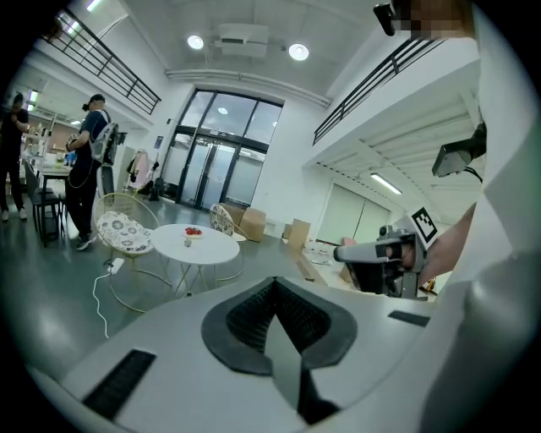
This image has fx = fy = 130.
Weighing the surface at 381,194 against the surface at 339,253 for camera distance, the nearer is the surface at 339,253.
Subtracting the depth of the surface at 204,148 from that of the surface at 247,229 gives -2.9 ft.
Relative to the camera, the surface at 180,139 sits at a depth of 12.1 ft.
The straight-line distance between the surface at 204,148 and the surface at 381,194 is 23.5 ft.
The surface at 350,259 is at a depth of 0.5 ft.
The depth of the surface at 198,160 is 12.7 ft.
